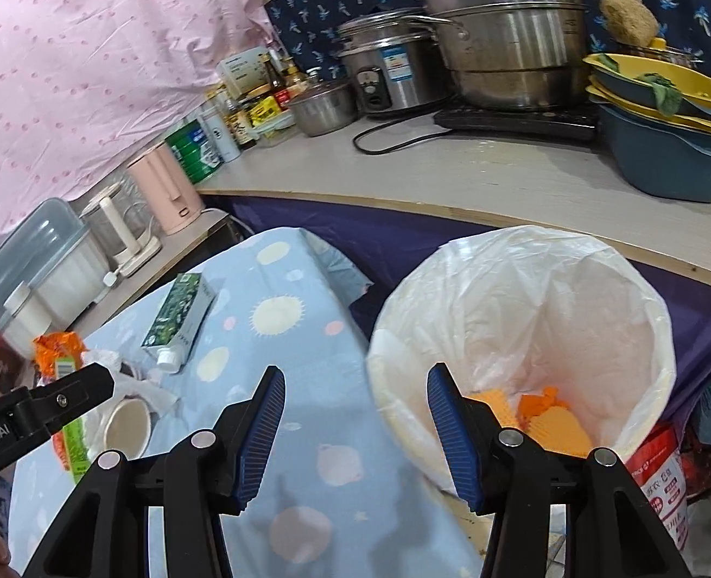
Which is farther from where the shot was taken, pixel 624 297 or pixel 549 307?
pixel 549 307

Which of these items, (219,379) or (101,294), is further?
(101,294)

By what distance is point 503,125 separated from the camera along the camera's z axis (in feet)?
1.445

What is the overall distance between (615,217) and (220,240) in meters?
0.800

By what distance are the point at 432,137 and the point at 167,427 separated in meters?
0.588

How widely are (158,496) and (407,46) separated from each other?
0.779m

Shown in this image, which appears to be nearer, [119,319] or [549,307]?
[549,307]

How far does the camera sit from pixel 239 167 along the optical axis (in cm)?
86.5

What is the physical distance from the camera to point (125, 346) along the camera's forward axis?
430mm

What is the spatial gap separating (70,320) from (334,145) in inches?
31.76

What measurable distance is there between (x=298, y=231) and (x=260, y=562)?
45.3cm

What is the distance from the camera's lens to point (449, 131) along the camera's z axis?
54.7cm

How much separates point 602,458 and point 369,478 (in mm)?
193

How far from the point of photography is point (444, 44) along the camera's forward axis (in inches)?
16.67

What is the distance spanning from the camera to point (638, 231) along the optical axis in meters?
0.242

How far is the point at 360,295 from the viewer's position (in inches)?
24.31

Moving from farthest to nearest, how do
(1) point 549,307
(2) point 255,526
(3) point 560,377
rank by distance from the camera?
(3) point 560,377, (1) point 549,307, (2) point 255,526

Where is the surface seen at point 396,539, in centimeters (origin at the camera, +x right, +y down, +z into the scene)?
(2.7, 16.8, 18.0)

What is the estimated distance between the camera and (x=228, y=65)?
0.965 meters

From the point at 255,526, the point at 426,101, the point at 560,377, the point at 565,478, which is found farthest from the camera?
the point at 426,101

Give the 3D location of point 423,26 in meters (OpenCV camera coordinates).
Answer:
(0.112, -0.436, 0.428)

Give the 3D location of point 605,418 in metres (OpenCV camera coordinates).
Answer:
(0.264, 0.135, 0.263)

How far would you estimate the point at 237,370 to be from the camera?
333mm
